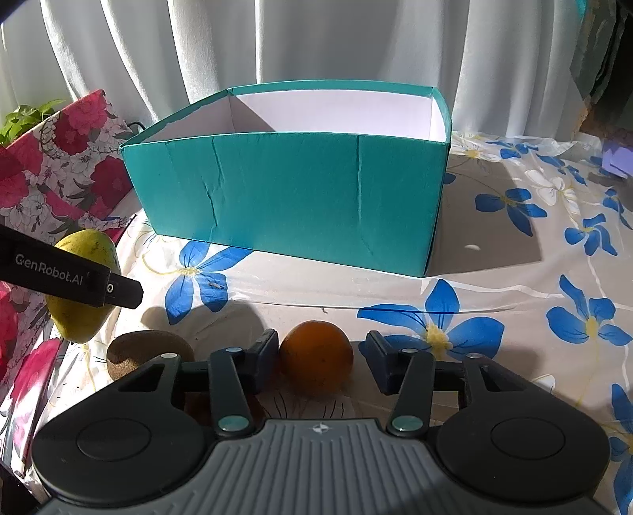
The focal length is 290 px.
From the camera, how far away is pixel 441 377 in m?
0.084

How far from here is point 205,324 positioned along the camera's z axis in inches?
8.19

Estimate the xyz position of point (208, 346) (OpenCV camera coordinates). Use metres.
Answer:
(-0.079, 0.056, 0.194)

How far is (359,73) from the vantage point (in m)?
0.418

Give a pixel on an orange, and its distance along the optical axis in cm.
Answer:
(316, 356), 12.8 cm

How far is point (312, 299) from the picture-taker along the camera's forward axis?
218 mm

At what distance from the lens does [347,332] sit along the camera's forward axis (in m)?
0.196

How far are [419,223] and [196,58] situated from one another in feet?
1.496

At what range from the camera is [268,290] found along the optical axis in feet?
0.746

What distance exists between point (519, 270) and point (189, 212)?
0.995 feet

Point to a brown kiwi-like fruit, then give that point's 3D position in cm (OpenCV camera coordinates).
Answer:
(146,350), at (-10.2, 4.9, 14.6)

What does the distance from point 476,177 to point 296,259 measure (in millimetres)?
265

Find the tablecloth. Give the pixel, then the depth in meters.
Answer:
(494, 246), 0.244 meters

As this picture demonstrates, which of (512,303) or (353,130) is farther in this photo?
(353,130)

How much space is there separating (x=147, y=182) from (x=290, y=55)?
0.317m

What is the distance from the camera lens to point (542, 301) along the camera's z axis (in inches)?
7.62

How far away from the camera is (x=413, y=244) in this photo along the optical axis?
20.4cm

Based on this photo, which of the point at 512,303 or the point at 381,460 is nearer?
the point at 381,460

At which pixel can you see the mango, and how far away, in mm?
(80, 319), 133 mm

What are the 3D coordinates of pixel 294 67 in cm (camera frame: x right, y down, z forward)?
(-4.2, -32.4, 40.1)

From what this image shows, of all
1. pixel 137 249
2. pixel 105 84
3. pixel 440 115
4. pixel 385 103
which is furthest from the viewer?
pixel 105 84
